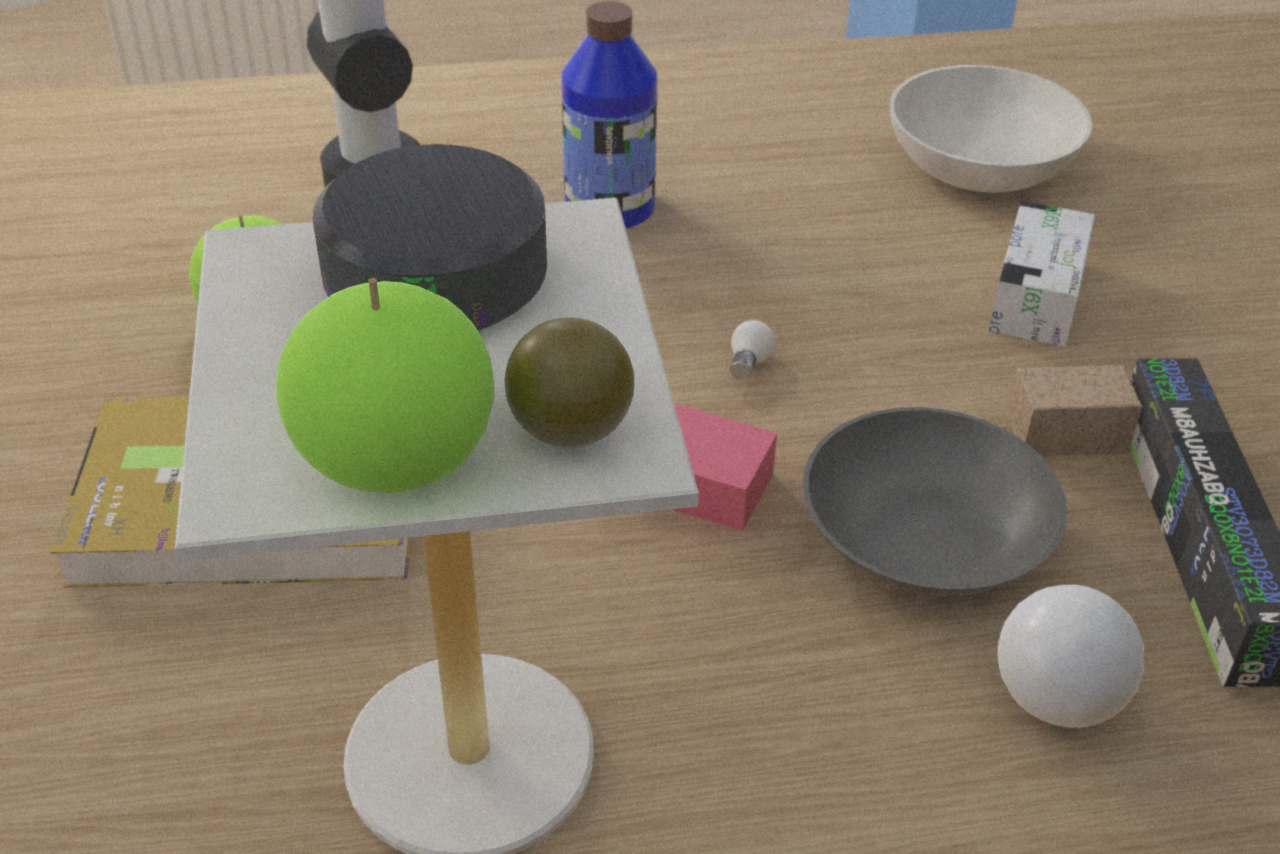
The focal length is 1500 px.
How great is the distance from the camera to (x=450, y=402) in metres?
0.45

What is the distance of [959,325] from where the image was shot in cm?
95.6

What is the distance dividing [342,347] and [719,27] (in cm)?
280.8

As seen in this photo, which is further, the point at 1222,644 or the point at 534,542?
the point at 534,542

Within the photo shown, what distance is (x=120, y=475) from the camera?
2.640 feet

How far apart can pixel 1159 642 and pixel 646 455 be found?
0.38m

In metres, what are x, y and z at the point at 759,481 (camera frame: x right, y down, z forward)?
(0.065, 0.030, 0.821)

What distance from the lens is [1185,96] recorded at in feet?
3.88

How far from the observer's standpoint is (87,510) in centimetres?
78.5

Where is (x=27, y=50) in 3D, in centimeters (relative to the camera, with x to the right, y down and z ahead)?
(-123.2, -75.7, 301.3)

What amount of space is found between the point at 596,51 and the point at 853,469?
33.0 cm

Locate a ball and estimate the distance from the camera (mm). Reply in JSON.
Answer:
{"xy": [1071, 656], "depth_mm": 677}

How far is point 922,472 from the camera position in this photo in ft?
2.76

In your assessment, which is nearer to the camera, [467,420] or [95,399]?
[467,420]

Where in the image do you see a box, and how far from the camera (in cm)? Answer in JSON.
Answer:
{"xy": [1074, 409], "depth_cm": 84.0}

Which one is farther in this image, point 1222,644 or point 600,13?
point 600,13

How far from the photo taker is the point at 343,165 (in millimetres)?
1026

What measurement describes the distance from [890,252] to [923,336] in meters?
0.09

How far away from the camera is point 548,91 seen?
1178mm
